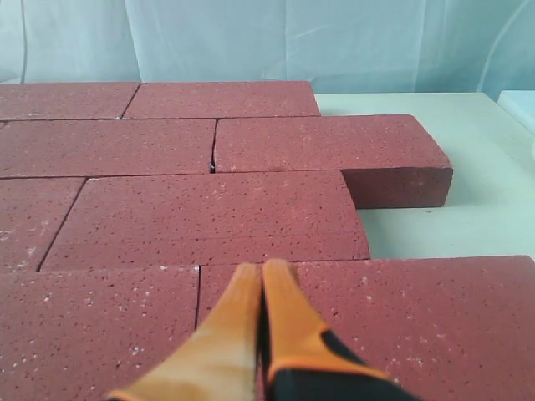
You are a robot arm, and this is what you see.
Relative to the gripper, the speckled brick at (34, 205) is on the left.
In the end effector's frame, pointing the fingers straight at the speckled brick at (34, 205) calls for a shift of 191 mm left and 67 mm down.
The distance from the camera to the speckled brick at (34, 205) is 349 mm.
